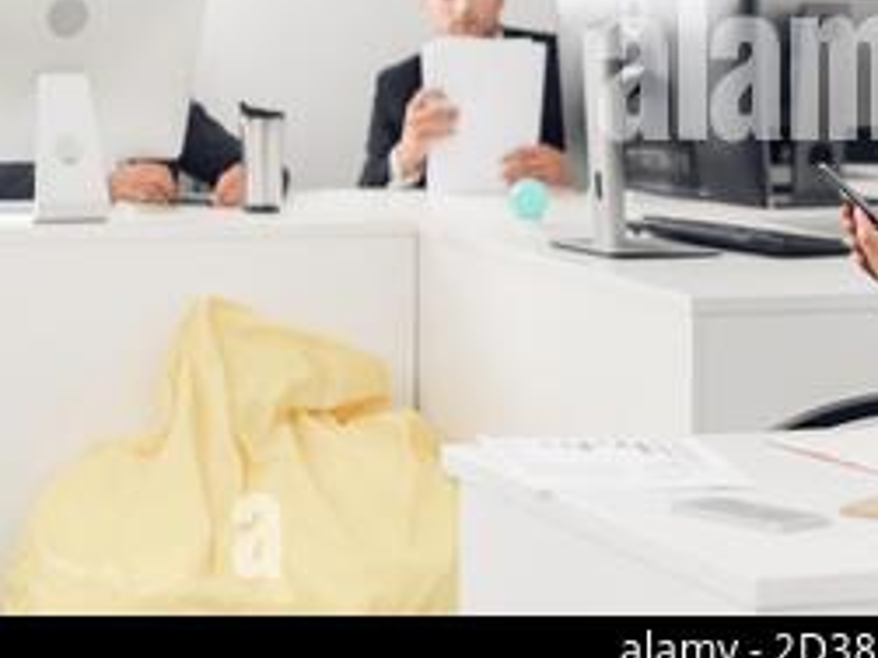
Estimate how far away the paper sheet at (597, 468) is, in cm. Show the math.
Edges: (451, 465), (731, 465)
Physical size ≈ 27.5 cm
Apparent size = 731 - 451 = 280 px
Focal length ≈ 2760 px
Distance = focal length · physical size / apparent size = 2760 · 27.5 / 280 = 271.1 cm
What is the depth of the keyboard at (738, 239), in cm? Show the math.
Edges: (629, 225), (847, 252)
Physical size ≈ 37.5 cm
Apparent size = √((847 - 629)² + (252 - 225)²) = 220 px
Distance = focal length · physical size / apparent size = 2760 · 37.5 / 220 = 470.5 cm
